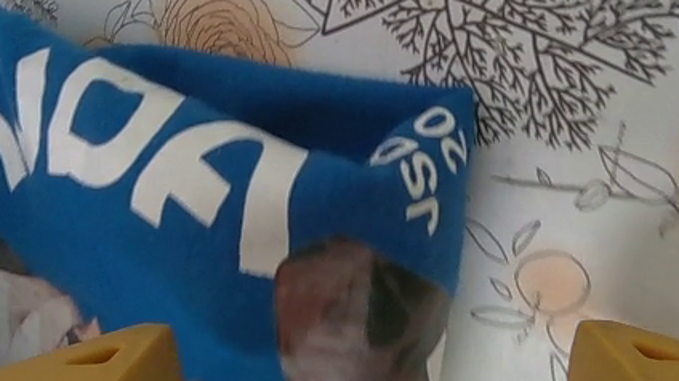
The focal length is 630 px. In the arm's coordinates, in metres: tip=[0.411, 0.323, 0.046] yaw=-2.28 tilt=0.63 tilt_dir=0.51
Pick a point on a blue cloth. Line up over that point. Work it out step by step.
Blue cloth: pixel (148, 178)
Going straight down, the gripper lands at: (375, 355)
Offset right in the image ≈ -0.040 m
Offset up in the image ≈ 0.022 m
Image right, in the arm's axes = (cos(yaw), sin(yaw)) = (cos(-2.28), sin(-2.28)) = (-0.651, -0.759)
Image up, in the arm's axes = (-sin(yaw), cos(yaw)) = (0.759, -0.651)
Move = offset right × image right + offset up × image up = -0.040 × (-0.651, -0.759) + 0.022 × (0.759, -0.651) = (0.043, 0.016) m
Goal = tip + move = (0.411, 0.323) + (0.043, 0.016) = (0.454, 0.339) m
Length of the move = √(0.043² + 0.016²) = 0.046 m
Lined up before the move (within 0.02 m)? 0.046 ≥ 0.02, so no
